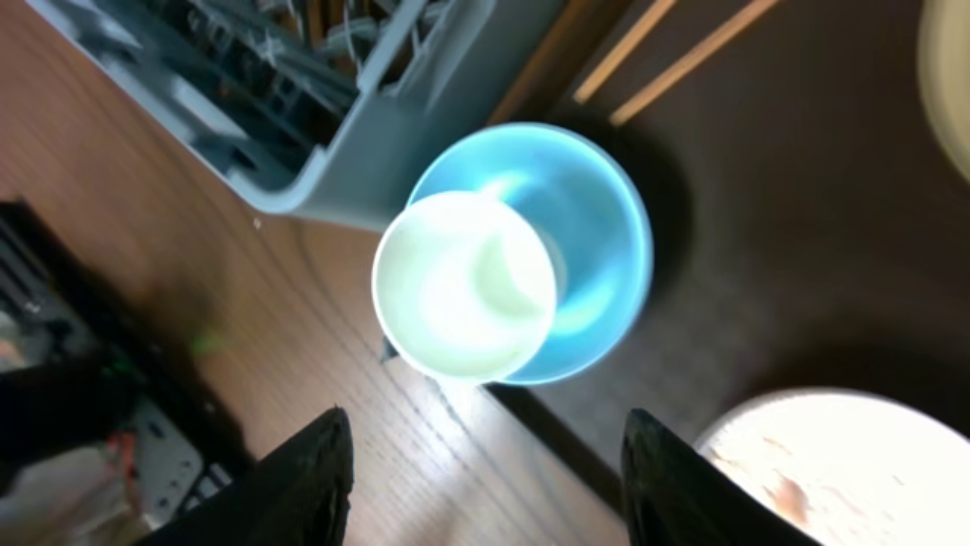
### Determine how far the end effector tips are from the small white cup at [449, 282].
12.5cm

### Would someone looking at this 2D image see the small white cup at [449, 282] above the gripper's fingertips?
yes

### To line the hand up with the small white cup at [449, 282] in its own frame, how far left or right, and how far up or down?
1.4cm left, then 2.3cm down

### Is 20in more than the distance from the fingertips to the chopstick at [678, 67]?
yes

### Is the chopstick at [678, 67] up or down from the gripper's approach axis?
up

